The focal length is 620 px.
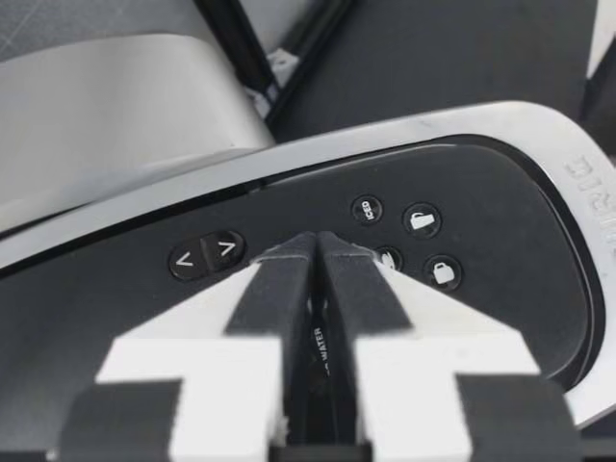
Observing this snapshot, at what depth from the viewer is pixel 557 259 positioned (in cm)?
16.3

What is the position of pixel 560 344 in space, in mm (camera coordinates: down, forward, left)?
(30, 158, -60)

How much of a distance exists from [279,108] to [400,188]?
33.3 cm

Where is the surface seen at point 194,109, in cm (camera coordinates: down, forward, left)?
(-3.7, 19.5, 4.2)

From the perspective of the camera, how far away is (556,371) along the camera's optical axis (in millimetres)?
157

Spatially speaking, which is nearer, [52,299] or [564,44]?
[52,299]

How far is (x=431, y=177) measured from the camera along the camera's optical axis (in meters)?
0.166

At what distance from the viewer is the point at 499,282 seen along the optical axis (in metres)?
0.160

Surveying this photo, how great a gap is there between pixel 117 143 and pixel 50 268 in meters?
0.047

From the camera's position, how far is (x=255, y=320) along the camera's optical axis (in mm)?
75

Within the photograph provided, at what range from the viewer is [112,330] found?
0.496 ft

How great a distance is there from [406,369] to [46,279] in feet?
0.400

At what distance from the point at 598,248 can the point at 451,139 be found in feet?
0.163

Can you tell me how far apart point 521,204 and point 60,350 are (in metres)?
0.124

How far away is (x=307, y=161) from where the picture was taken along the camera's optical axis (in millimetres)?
167

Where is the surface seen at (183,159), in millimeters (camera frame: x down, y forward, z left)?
(-20, 184, 43)

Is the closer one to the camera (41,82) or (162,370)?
(162,370)

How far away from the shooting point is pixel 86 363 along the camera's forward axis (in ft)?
0.489

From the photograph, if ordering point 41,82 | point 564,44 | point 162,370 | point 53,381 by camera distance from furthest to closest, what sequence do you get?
1. point 564,44
2. point 41,82
3. point 53,381
4. point 162,370

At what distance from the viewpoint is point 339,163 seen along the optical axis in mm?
167

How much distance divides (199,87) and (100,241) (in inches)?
2.62

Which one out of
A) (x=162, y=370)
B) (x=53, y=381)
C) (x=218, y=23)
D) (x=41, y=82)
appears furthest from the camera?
(x=218, y=23)

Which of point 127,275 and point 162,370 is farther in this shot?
point 127,275
